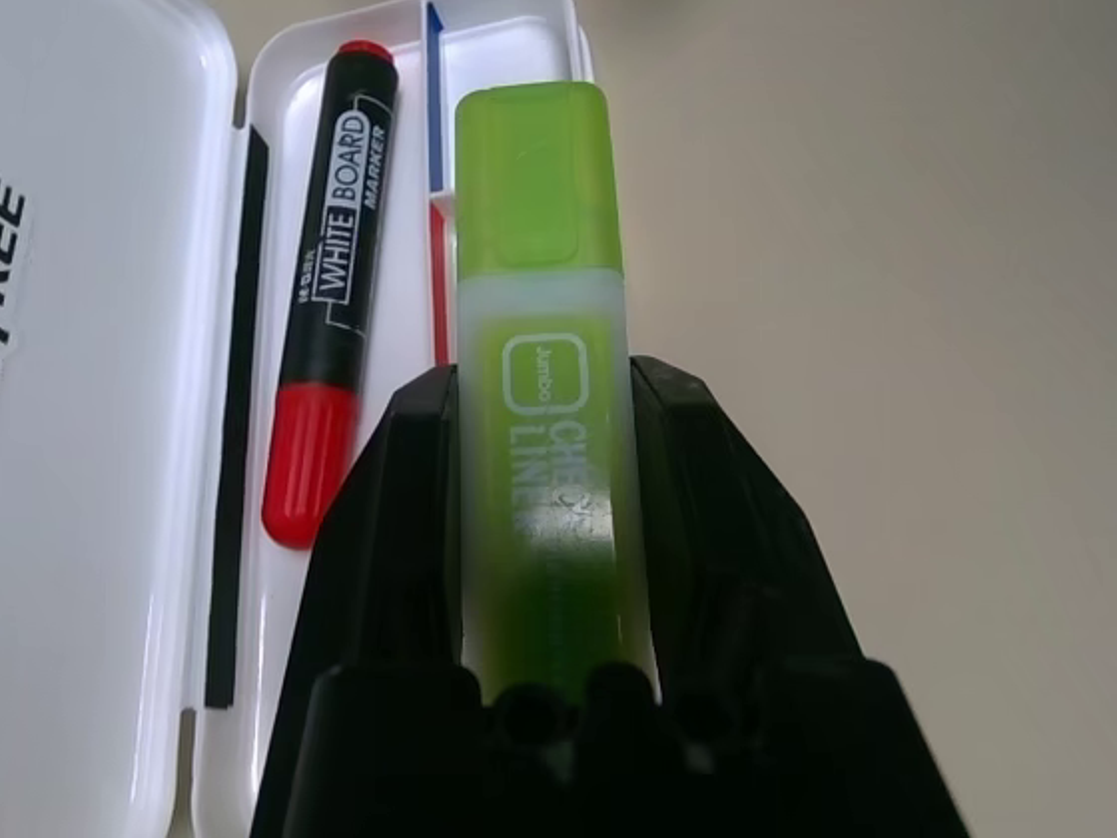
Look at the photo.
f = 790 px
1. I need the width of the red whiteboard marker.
Roughly 1.7 cm.
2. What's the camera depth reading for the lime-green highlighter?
Around 10.6 cm.
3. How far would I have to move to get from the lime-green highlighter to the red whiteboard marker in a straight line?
Just about 7.9 cm.
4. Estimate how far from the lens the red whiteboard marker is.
17.2 cm, roughly.
